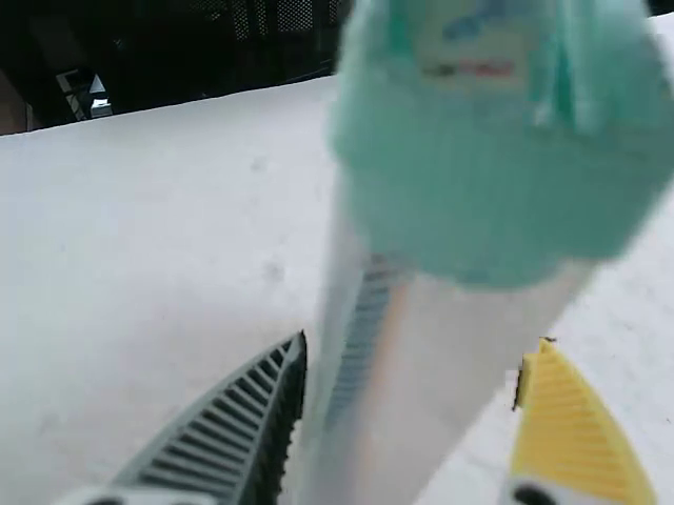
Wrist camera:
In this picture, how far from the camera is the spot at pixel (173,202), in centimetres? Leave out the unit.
35.4
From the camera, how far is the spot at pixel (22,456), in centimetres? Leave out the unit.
23.0
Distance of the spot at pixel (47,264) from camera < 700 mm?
Yep.
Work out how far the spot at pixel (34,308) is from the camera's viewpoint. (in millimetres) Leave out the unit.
290
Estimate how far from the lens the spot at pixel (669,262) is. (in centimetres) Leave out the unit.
30.3
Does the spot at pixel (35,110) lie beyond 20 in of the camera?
Yep.
